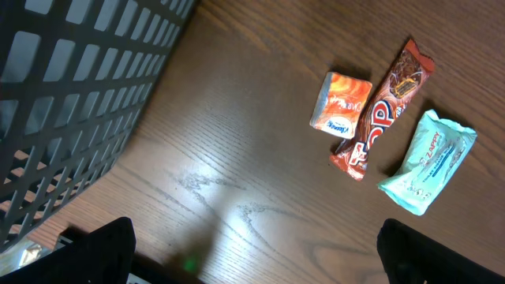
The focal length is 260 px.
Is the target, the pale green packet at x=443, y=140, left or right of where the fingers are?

Right, I think.

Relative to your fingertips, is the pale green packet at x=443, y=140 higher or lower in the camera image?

In the camera image, the pale green packet at x=443, y=140 appears higher than the fingertips.

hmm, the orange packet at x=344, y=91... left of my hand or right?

Right, that's it.

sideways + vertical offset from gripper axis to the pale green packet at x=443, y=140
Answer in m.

Move 0.229 meters right and 0.062 meters down.

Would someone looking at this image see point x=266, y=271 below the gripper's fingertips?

Yes.

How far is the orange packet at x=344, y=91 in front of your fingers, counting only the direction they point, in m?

0.233 meters more.

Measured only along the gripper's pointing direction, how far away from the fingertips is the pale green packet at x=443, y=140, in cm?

Around 20.7 centimeters forward.

